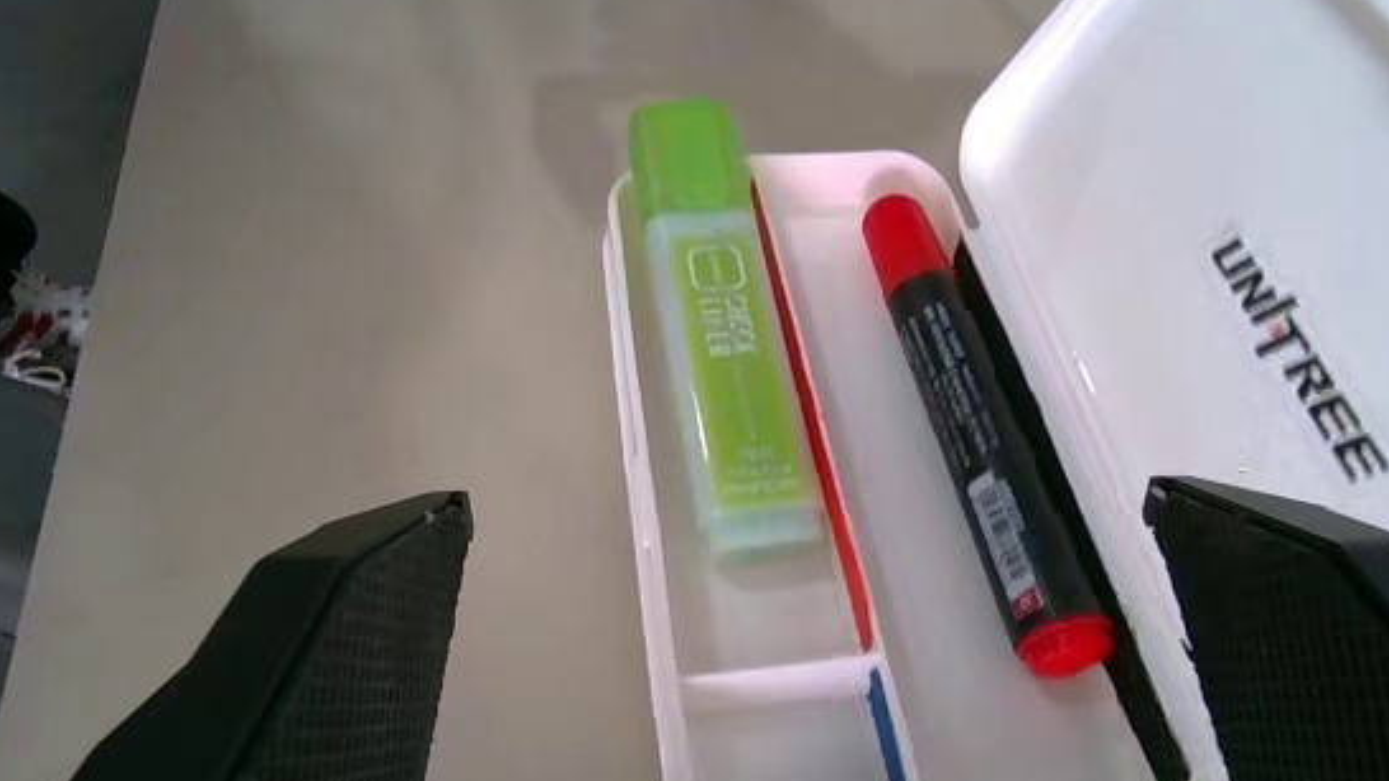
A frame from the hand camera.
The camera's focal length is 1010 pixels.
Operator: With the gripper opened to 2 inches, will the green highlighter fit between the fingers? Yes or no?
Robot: yes
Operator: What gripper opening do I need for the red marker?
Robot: I'd estimate 0.6 inches.
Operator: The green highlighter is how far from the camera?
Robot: The green highlighter sits about 7.7 inches away.
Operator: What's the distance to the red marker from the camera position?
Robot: Somewhere near 7.1 inches.
